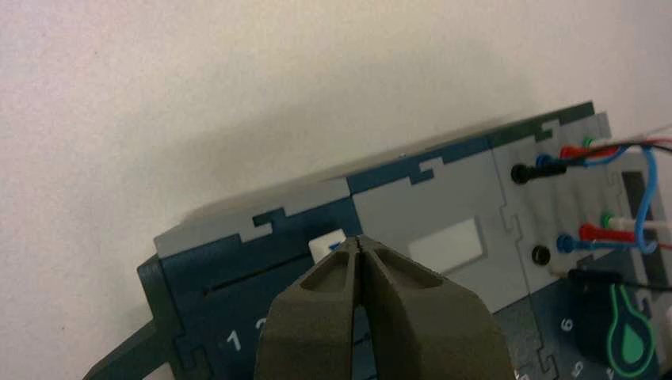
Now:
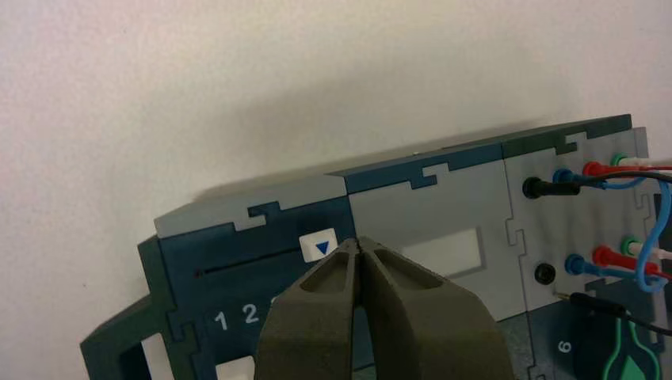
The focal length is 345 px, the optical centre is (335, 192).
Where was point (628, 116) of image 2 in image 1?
[590, 104]
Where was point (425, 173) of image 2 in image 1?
[422, 168]
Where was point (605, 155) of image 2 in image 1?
[576, 139]
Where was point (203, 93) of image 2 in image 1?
[183, 110]
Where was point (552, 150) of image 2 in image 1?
[532, 138]
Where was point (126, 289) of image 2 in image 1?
[114, 325]
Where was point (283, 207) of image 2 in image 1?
[288, 213]
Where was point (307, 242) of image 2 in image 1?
[318, 245]
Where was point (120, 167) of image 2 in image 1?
[99, 194]
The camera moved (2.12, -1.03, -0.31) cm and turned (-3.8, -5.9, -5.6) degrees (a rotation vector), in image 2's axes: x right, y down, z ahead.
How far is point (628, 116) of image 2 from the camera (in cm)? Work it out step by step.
Match in image 1: (590, 104)
Lens distortion: small
With the camera's turn undone = (590, 104) rotated by (3.8, 5.9, 5.6) degrees = (665, 100)
Disparity in x = 665 - 628 = 37 px
Pixels from centre = 665 - 335 = 330 px
Depth = (focal length * move right - pixels from centre * move ahead) / disparity = (345 * 2.12 - 330 * (-0.31)) / 37 = (731.4 - (-102.3)) / 37 = 833.7 / 37 = 22.5 cm
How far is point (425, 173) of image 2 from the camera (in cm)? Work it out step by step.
Match in image 1: (422, 168)
Lens distortion: small
With the camera's turn undone = (422, 168) rotated by (3.8, 5.9, 5.6) degrees = (465, 154)
Disparity in x = 465 - 425 = 40 px
Pixels from centre = 465 - 335 = 130 px
Depth = (focal length * move right - pixels from centre * move ahead) / disparity = (345 * 2.12 - 130 * (-0.31)) / 40 = (731.4 - (-40.3)) / 40 = 771.7 / 40 = 19.3 cm
